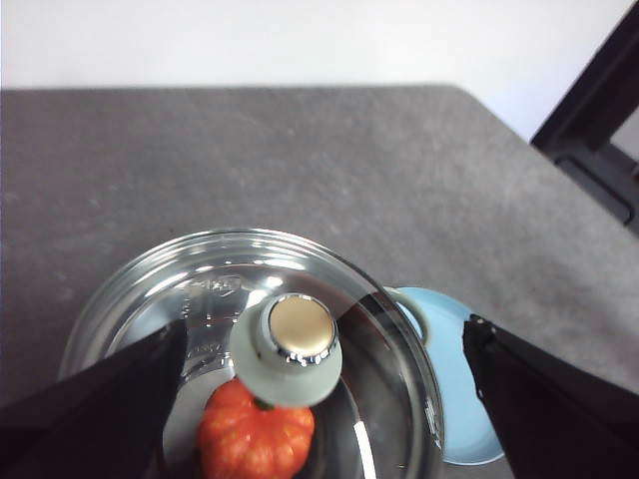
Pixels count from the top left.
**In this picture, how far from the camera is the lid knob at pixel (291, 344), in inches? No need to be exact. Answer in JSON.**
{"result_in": 10}

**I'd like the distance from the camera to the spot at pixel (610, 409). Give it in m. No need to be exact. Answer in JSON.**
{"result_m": 0.08}

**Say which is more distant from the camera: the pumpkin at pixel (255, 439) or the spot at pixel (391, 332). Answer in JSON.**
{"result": "spot at pixel (391, 332)"}

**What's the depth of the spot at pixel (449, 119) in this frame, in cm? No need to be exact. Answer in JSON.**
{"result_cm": 98}

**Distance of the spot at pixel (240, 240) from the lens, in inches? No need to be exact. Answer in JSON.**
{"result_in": 14}

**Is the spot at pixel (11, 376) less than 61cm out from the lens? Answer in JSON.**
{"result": true}

